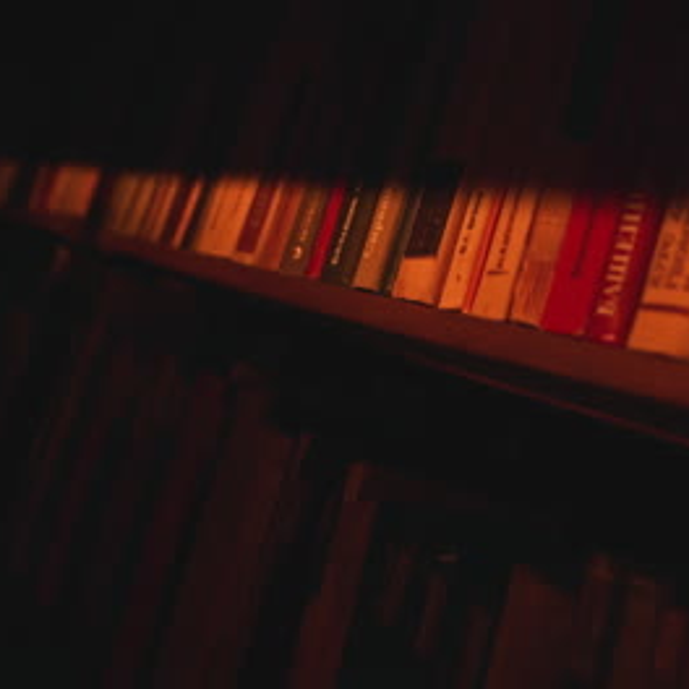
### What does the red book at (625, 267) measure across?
3.3 centimeters

